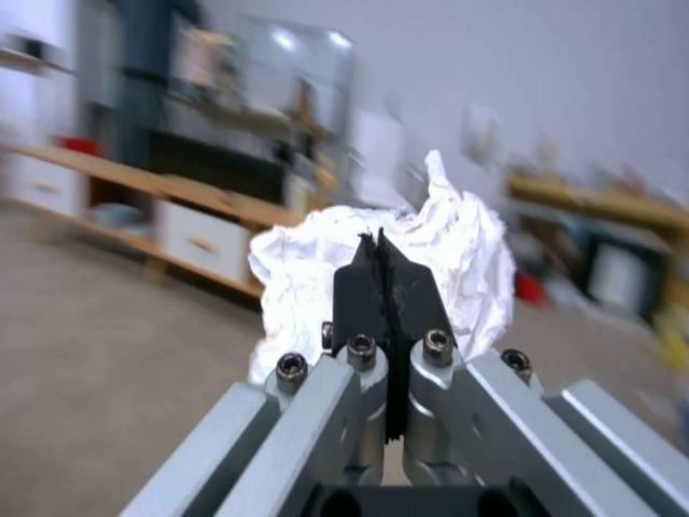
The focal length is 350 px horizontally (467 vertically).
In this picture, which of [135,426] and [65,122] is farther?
[65,122]

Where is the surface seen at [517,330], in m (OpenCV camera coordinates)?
(1.096, 0.349, 2.228)

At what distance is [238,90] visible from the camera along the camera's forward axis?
2.956 m

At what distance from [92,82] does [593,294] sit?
482.6 centimetres

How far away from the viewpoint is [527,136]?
384.2 centimetres

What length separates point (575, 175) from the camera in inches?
146.36

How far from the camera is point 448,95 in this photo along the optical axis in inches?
160.47

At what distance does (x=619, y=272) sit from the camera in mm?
2863

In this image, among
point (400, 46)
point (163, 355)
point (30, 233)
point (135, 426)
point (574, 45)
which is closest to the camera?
point (135, 426)

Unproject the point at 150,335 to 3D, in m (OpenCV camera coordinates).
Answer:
(-0.748, 0.225, 1.340)

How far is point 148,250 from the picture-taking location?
163.2 centimetres

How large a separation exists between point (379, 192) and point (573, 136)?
233.5 cm

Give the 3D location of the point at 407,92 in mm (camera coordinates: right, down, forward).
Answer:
(752, -1504, 4240)

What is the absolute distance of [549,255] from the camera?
11.630 ft

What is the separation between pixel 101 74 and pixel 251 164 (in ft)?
9.297

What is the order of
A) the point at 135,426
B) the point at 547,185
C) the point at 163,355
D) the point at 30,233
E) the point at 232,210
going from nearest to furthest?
the point at 135,426
the point at 163,355
the point at 232,210
the point at 30,233
the point at 547,185

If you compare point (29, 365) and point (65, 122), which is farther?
point (65, 122)

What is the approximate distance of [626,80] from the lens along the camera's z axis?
3.469m

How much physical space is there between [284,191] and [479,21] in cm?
332.1

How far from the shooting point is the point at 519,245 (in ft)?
10.196

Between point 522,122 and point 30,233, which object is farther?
point 522,122

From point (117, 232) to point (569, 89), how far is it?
4153mm

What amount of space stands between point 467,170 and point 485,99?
0.593 meters
